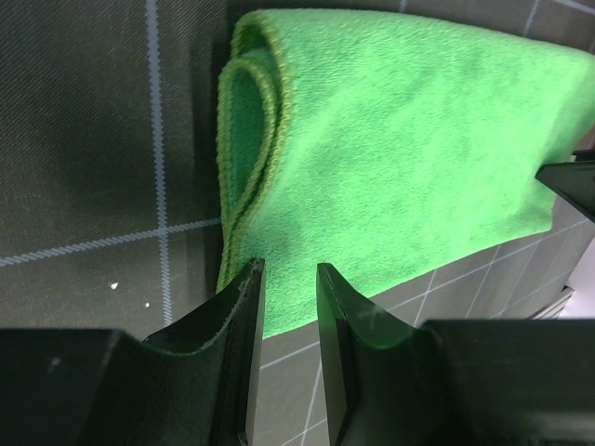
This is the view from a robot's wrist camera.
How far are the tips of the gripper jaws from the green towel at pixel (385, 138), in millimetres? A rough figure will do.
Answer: About 72 millimeters.
